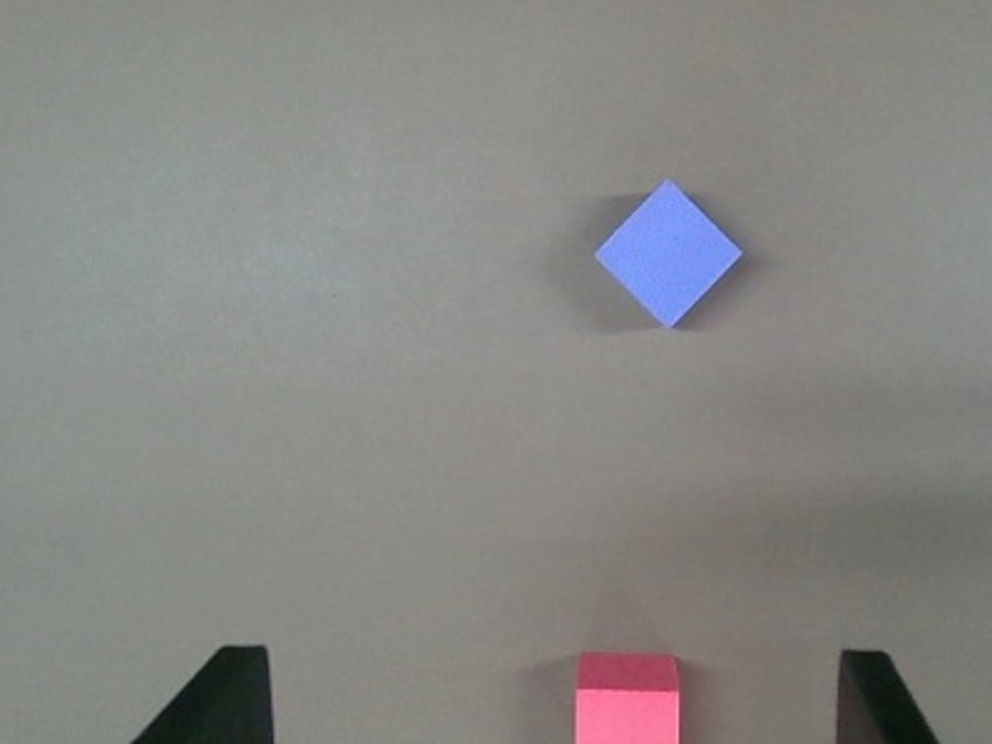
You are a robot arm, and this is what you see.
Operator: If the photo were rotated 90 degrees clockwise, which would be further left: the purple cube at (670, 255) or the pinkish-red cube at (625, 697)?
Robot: the pinkish-red cube
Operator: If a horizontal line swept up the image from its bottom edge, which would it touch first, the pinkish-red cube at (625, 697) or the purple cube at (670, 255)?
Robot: the pinkish-red cube
